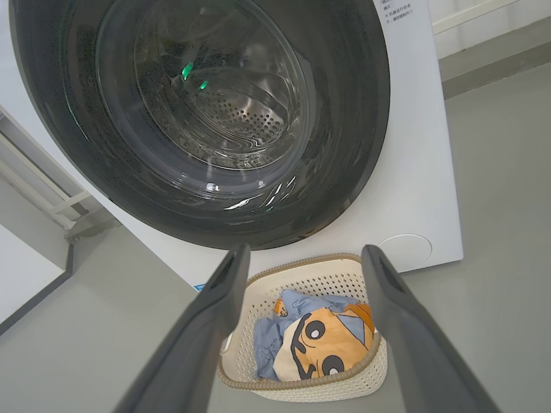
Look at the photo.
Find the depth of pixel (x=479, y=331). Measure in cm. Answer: About 41.4 centimetres.
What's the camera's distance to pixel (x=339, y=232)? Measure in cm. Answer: About 49.1 centimetres.
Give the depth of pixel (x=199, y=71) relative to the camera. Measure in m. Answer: About 0.408 metres.
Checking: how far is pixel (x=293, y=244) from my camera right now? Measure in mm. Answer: About 526 millimetres.
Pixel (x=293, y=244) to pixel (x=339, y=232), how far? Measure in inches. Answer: About 3.5 inches.
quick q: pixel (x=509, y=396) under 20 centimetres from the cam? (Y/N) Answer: N.
